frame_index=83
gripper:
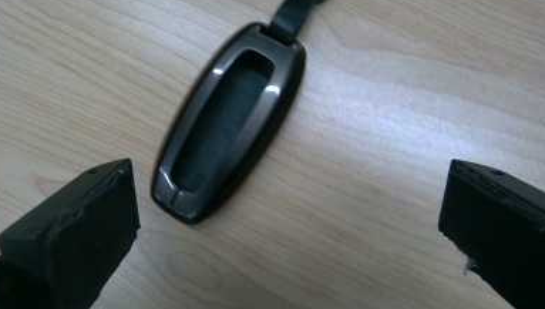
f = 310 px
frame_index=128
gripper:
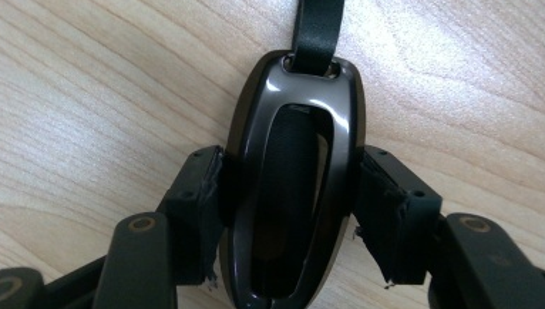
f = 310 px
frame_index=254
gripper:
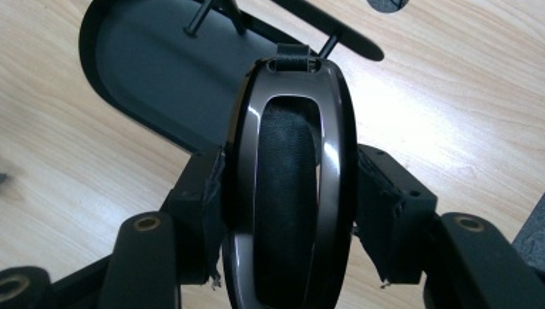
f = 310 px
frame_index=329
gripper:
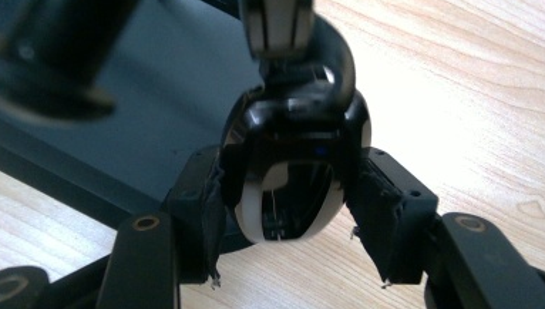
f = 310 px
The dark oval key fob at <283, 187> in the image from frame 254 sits 9.2 centimeters from the camera.
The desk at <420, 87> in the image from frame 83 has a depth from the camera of 13.6 centimeters.
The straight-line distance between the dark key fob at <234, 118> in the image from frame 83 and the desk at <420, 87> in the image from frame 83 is 8.1 centimeters.
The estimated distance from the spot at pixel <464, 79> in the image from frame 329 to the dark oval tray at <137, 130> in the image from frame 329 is 21.8 centimeters.
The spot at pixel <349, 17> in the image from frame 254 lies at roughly 33.7 centimeters from the camera.
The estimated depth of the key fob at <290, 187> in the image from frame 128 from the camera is 8.2 centimeters.
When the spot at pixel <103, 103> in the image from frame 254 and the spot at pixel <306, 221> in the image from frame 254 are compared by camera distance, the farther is the spot at pixel <103, 103> in the image from frame 254.
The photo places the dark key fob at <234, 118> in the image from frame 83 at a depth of 12.8 centimeters.
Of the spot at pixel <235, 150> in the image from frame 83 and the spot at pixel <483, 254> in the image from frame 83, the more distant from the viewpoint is the spot at pixel <235, 150> in the image from frame 83.
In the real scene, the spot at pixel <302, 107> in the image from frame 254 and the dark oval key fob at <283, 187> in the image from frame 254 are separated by 2.4 centimeters, point to point.
